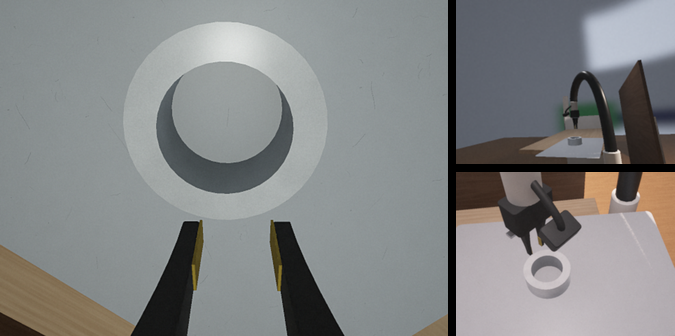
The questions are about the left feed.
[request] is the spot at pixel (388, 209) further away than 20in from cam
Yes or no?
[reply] No.
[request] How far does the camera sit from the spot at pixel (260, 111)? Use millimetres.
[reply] About 221mm.
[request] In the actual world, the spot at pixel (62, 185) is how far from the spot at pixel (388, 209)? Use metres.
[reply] About 0.253m.
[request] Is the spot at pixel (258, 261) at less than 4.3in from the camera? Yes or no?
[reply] No.
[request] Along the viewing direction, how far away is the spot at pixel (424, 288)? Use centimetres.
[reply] About 27.8cm.
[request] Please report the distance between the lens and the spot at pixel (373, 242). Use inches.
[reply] About 10.3in.
